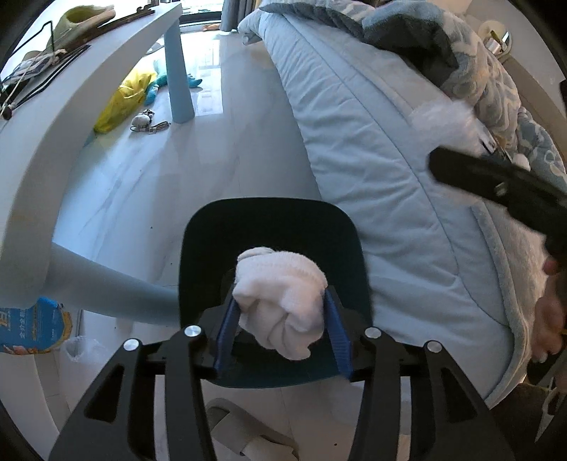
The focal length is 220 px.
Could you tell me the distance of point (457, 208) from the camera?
0.159 meters

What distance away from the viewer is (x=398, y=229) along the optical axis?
22.0cm

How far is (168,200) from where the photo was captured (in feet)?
1.788

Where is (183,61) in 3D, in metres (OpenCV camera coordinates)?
(-0.308, -0.542, 0.465)

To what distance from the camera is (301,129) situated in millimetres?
443

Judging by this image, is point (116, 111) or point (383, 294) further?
point (116, 111)

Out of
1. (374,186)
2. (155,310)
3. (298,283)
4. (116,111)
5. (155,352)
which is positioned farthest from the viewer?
(116,111)

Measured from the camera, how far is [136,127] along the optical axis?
1.993ft

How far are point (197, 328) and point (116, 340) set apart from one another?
0.535 meters

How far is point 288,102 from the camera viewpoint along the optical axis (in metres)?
0.780

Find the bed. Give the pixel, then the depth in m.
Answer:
[372, 149], 0.250 m

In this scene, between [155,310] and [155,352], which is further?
[155,310]

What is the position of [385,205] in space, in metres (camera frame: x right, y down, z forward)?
(0.124, -0.035, 0.239)

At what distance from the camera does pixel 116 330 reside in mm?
390

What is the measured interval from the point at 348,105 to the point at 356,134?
0.055 m

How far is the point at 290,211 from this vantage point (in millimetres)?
291

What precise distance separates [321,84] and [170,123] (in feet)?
1.943

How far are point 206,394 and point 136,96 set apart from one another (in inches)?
41.60

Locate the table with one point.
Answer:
(64,117)
